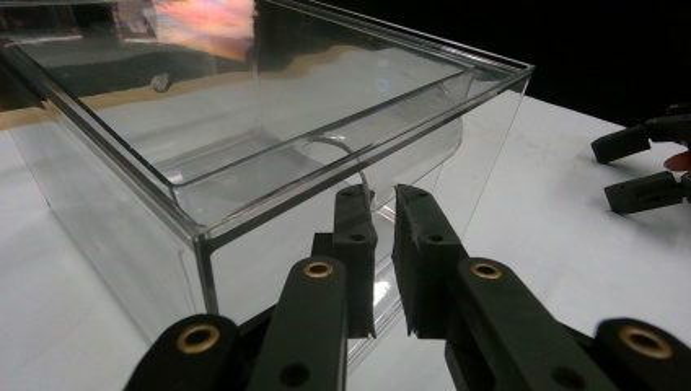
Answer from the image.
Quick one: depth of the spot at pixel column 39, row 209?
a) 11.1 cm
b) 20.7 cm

b)

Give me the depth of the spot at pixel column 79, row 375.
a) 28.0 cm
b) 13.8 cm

b)

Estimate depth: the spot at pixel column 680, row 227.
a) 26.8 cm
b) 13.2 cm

a)

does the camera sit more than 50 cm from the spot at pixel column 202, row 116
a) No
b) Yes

a)

